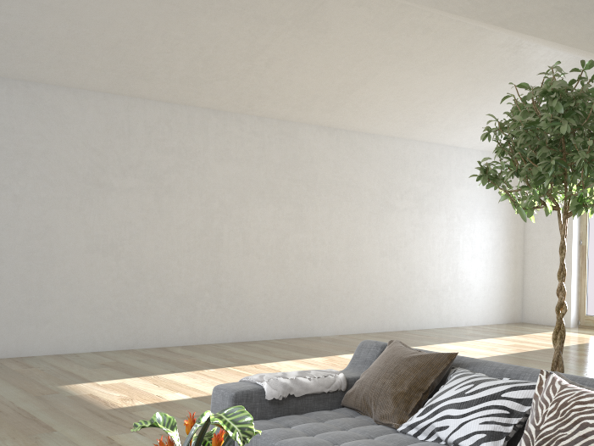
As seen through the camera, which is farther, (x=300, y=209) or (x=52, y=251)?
(x=300, y=209)

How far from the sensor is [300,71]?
28.4ft

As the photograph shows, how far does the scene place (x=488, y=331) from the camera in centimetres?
1063

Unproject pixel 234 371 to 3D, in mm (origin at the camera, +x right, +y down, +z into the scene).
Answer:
(-572, 1377, 7055)

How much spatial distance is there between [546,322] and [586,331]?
1.03 meters

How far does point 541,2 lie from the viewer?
609 centimetres

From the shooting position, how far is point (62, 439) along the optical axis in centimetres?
461

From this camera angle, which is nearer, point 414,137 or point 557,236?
point 414,137

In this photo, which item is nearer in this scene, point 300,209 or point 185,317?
point 185,317

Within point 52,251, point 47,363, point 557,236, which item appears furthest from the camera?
point 557,236

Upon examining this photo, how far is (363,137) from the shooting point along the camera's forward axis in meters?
10.4

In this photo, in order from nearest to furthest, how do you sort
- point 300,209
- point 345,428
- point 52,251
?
point 345,428 < point 52,251 < point 300,209

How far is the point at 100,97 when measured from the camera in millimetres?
8448

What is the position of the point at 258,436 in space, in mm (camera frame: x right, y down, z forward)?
(-155, 859, 3052)

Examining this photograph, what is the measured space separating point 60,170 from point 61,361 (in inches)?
77.5

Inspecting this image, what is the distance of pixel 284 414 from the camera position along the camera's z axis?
3379 millimetres

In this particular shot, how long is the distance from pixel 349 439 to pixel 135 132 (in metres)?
6.31

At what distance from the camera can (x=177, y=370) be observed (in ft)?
23.3

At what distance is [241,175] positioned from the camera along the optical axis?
9.35 meters

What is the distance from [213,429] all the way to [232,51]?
6679mm

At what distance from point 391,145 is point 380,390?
7.69m

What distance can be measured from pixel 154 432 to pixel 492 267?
8080 millimetres

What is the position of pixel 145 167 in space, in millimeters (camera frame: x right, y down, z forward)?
(-1659, -609, 8705)
